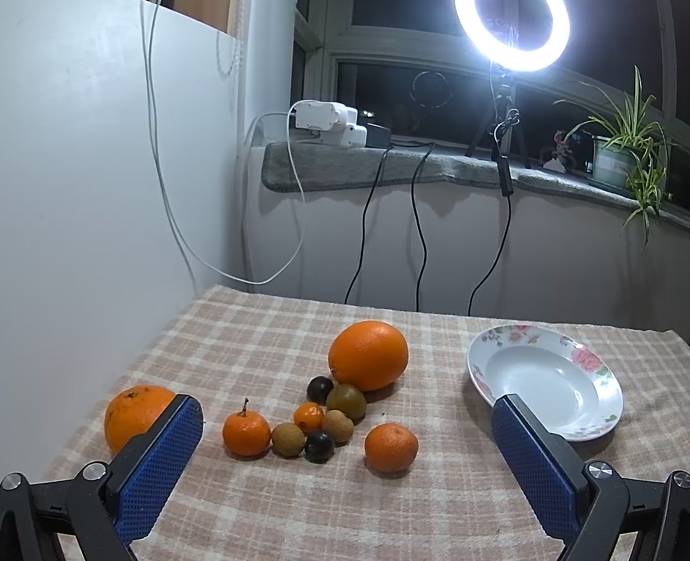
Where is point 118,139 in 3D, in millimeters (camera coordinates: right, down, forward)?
(-222, -141, 266)

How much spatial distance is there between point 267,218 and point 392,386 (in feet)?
1.345

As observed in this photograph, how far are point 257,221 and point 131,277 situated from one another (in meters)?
0.325

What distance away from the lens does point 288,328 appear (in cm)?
40.5

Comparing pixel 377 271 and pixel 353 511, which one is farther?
pixel 377 271

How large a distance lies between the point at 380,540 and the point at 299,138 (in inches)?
25.64

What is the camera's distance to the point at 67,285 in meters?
0.226

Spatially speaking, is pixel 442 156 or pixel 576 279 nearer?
pixel 442 156

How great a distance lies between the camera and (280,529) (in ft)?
0.590

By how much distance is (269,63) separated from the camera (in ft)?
1.976

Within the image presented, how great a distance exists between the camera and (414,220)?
59.0 cm

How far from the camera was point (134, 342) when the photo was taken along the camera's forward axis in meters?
0.329

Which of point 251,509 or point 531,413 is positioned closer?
point 531,413

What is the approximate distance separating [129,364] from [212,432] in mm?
145

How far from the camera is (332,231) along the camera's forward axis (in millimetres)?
615

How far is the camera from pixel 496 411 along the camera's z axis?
97 mm

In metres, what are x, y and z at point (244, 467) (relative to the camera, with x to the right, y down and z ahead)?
(-0.077, 0.140, 0.225)

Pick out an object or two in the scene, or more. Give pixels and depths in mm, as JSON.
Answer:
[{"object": "large orange", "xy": [368, 354], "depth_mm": 296}, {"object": "desk", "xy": [354, 542], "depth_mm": 175}, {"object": "floral soup plate", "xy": [602, 419], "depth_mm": 237}]
